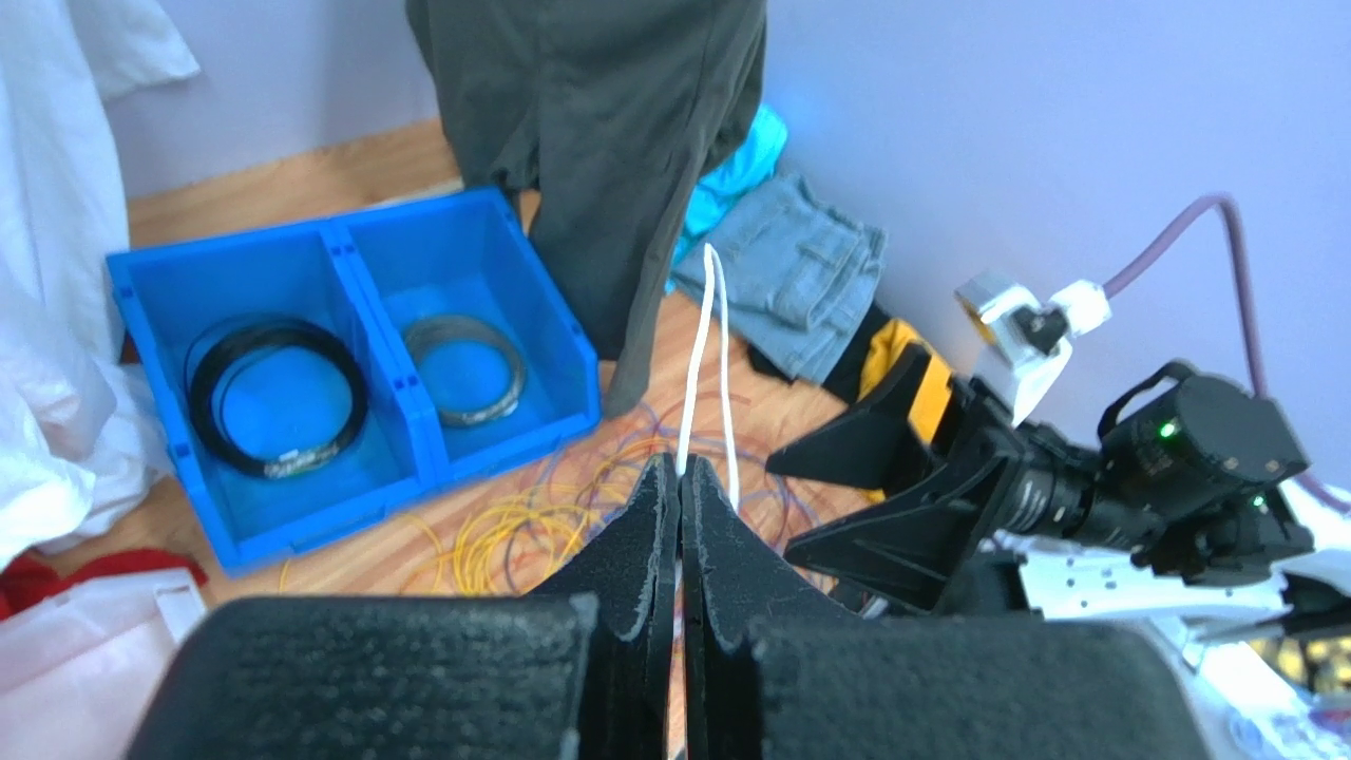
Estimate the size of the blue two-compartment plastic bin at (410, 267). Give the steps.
True size ≈ 29.9 cm
Edges: (163, 419), (552, 285)
Apparent size = √((552 − 163)² + (419 − 285)²) = 411 px
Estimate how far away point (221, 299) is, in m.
0.564
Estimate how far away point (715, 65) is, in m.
0.413
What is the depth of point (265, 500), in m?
0.543
